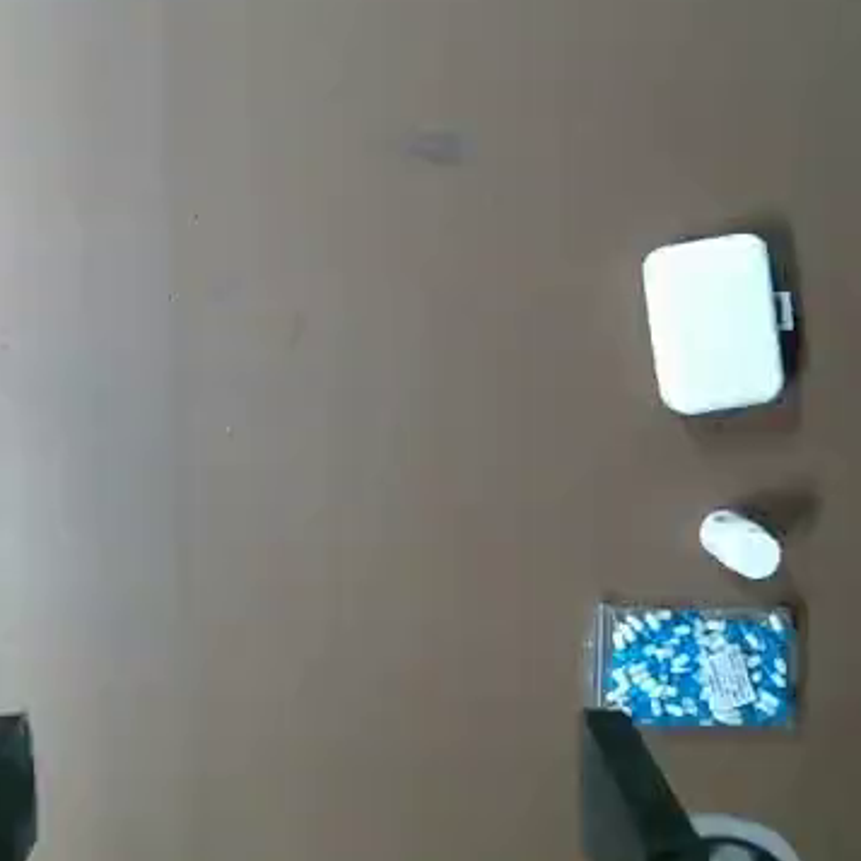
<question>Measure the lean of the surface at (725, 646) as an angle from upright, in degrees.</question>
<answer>86°</answer>
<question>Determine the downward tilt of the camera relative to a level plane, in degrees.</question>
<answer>81°</answer>
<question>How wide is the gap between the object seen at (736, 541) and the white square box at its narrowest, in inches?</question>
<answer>2.8 inches</answer>
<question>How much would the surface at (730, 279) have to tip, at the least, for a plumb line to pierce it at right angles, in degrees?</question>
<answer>3°</answer>
